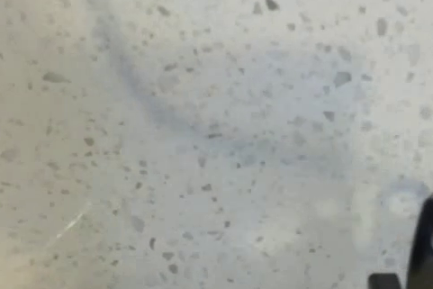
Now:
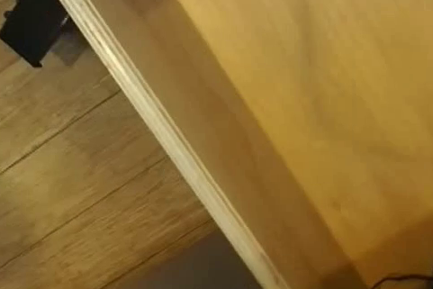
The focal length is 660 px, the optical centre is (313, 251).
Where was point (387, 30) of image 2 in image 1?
out of view
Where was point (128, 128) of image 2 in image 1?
out of view
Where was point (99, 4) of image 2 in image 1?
out of view
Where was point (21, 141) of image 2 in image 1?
out of view
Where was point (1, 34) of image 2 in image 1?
out of view
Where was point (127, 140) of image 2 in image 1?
out of view
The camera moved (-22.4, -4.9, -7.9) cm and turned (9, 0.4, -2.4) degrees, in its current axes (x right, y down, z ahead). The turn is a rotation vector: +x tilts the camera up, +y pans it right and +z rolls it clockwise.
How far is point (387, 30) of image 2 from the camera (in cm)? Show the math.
In image 1: out of view, so can't triangulate
Depth by eye ≈ 39.8 cm
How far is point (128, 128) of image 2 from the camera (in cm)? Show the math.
In image 1: out of view, so can't triangulate
Depth by eye ≈ 125.4 cm
